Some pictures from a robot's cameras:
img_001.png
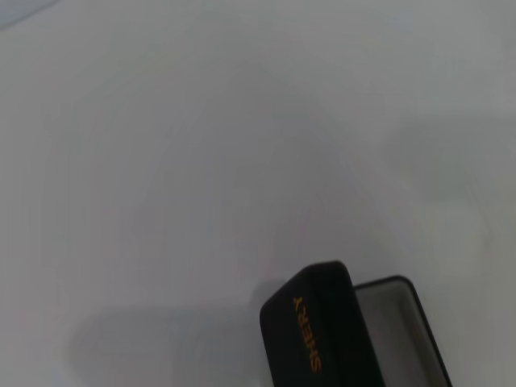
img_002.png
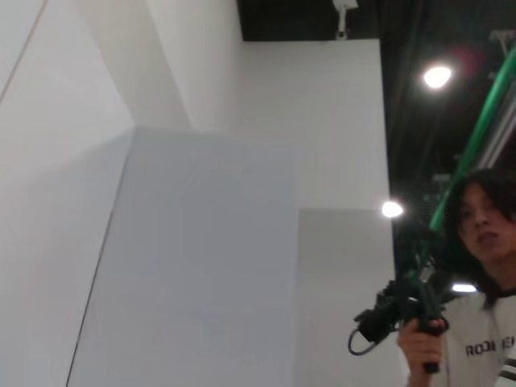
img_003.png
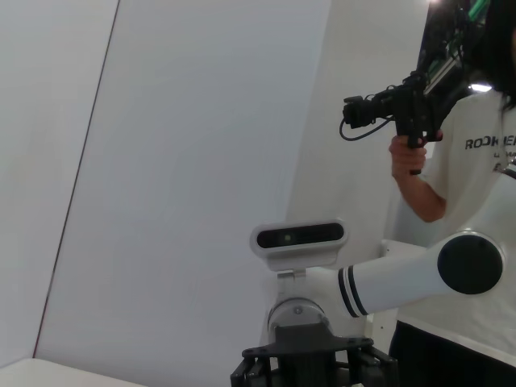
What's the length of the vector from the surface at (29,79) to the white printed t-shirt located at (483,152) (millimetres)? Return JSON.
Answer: {"answer_mm": 873}
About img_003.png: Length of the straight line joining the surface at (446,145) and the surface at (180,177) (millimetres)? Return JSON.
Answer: {"answer_mm": 621}
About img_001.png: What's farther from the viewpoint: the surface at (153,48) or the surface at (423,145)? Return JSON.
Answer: {"answer": "surface at (153,48)"}
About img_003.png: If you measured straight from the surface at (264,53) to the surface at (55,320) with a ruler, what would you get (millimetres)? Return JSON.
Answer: {"answer_mm": 615}
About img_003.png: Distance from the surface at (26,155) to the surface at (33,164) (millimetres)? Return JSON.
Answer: {"answer_mm": 27}
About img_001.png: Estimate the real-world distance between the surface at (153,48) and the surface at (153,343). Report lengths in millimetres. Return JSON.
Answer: {"answer_mm": 204}
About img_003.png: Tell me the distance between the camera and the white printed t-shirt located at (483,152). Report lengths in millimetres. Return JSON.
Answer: {"answer_mm": 1041}
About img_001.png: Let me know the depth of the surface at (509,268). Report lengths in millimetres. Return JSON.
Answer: {"answer_mm": 266}
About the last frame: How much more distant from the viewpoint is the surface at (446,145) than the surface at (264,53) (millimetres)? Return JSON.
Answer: {"answer_mm": 187}
